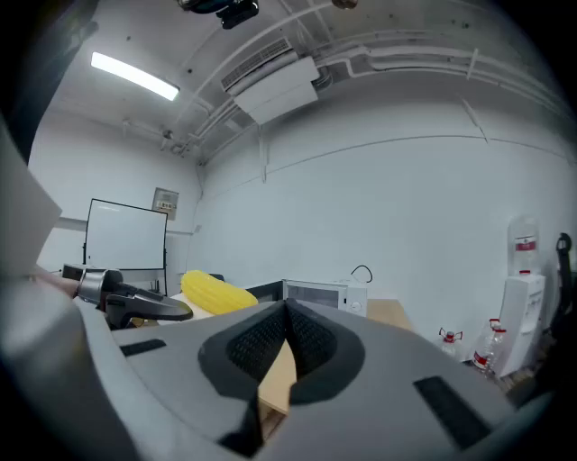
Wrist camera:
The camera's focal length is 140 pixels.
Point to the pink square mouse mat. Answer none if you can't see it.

none

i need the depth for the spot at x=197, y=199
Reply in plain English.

Along the camera's viewing axis, the spot at x=197, y=199 is 2.40 meters out.

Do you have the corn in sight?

yes

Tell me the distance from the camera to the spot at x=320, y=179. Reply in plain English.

Judging by eye, the spot at x=320, y=179 is 1.23 meters from the camera.

